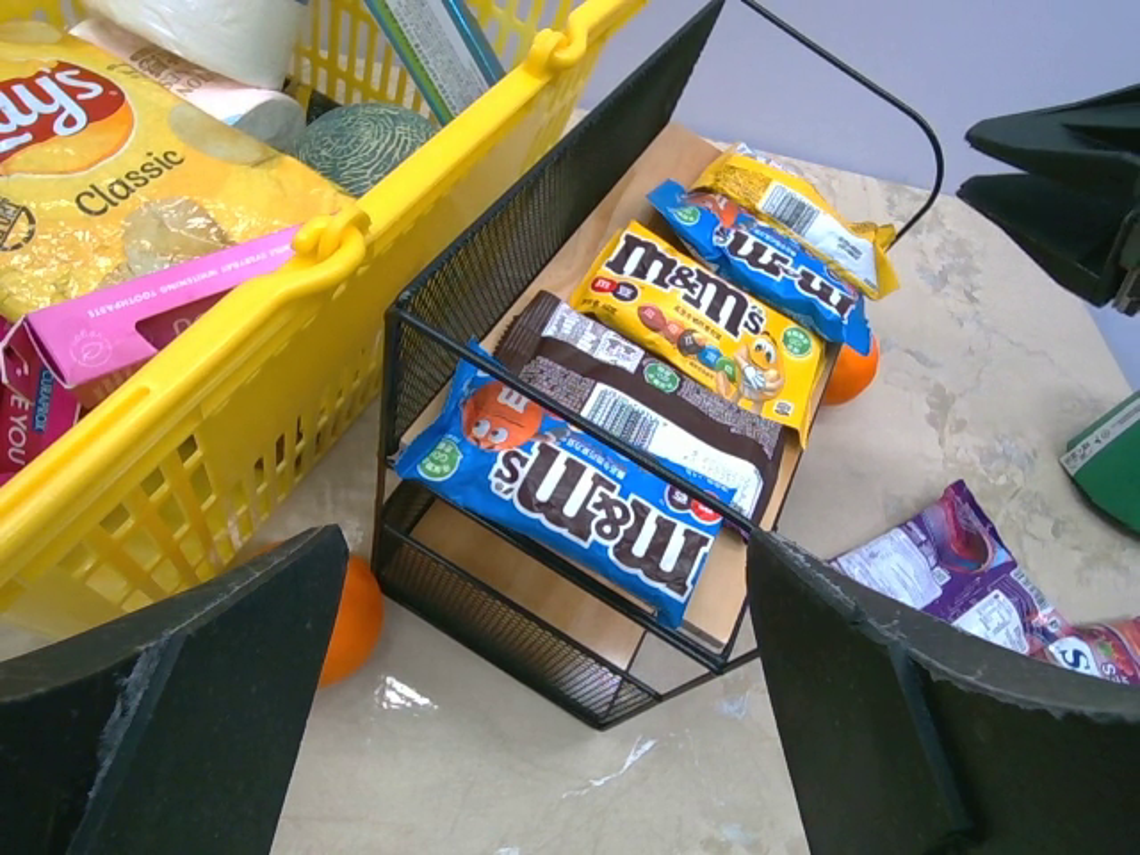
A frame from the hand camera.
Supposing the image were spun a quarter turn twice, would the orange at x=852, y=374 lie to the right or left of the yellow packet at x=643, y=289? left
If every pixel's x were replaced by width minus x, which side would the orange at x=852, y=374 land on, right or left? left
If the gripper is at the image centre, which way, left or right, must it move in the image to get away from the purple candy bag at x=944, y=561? left
